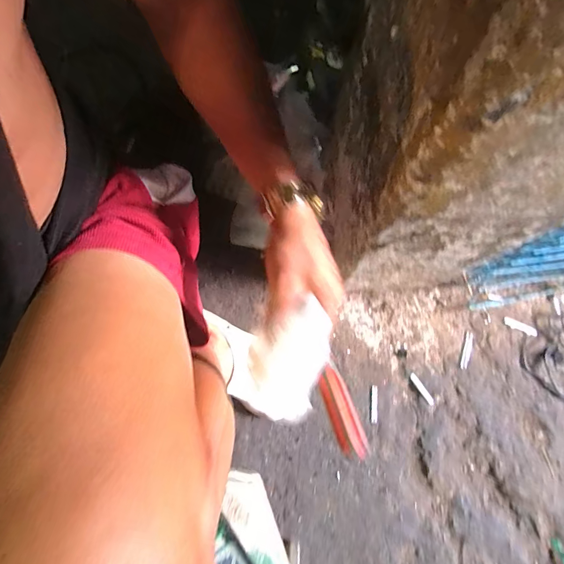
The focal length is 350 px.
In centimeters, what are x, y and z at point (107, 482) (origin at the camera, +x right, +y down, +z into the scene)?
(-7.7, 8.9, 15.6)

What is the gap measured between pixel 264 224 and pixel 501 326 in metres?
0.496

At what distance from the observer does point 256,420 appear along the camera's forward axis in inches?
24.91

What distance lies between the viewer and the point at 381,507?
0.609 meters

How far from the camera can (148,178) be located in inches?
15.38

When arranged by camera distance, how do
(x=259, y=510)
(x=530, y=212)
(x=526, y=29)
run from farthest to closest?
(x=259, y=510) → (x=530, y=212) → (x=526, y=29)

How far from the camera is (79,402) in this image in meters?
0.179

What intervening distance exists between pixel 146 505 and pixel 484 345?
2.203ft

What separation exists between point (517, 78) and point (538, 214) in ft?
0.714

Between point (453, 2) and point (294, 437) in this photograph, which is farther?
point (294, 437)

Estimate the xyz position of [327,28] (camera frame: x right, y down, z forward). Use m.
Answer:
(0.097, -0.540, 0.748)

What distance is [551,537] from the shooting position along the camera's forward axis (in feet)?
1.969

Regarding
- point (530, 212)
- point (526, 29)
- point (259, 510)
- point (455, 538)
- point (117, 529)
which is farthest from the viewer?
point (455, 538)

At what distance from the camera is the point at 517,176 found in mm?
280

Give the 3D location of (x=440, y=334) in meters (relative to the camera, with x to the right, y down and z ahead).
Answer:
(0.302, 0.099, 0.667)

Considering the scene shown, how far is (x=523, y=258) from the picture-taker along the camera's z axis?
1.803 feet

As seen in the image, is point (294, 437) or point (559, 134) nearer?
point (559, 134)

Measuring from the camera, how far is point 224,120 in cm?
32.9

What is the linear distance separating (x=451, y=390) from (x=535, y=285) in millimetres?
254

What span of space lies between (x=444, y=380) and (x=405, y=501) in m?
0.222

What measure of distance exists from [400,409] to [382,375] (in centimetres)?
6.8

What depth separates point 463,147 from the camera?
0.801ft

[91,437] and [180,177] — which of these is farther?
[180,177]
